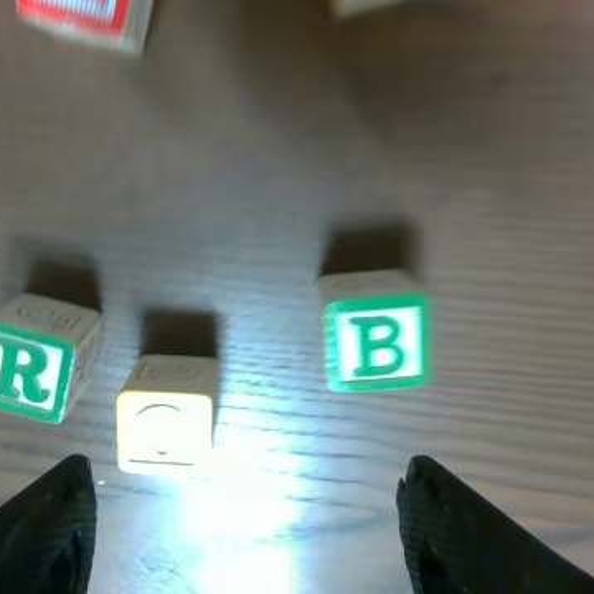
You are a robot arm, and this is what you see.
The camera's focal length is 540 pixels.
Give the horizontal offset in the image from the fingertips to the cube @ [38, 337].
Left by 0.062 m.
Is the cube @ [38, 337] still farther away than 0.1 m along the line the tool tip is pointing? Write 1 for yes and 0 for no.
0
